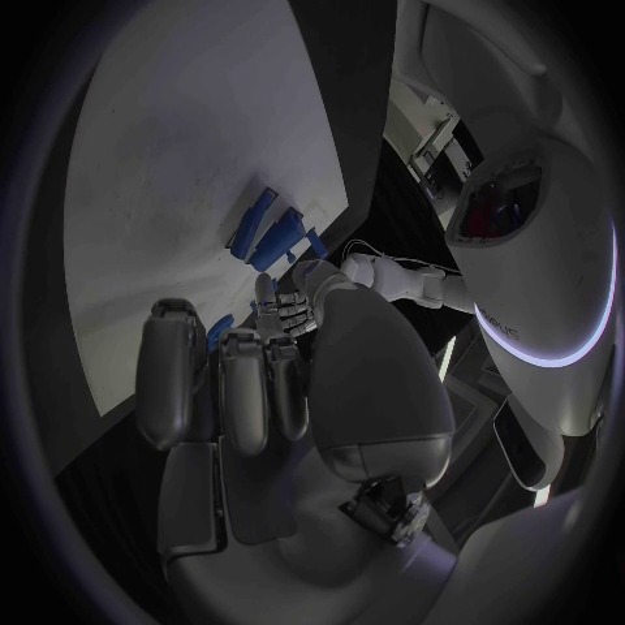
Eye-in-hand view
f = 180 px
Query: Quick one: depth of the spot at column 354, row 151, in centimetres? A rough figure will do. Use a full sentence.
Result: In camera coordinates, the spot at column 354, row 151 has a depth of 18cm.
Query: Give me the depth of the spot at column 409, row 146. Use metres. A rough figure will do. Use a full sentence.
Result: In this image, the depth of the spot at column 409, row 146 is roughly 0.95m.
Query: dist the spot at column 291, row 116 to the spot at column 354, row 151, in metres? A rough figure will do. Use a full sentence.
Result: A string stretched from the spot at column 291, row 116 to the spot at column 354, row 151 would measure 0.13m.
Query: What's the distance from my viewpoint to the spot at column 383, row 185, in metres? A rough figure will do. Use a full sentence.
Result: The spot at column 383, row 185 is at a depth of 1.12m.
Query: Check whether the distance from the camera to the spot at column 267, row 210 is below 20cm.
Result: Yep.
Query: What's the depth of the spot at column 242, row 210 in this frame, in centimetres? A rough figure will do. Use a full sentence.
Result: The spot at column 242, row 210 lies at roughly 12cm from the camera.
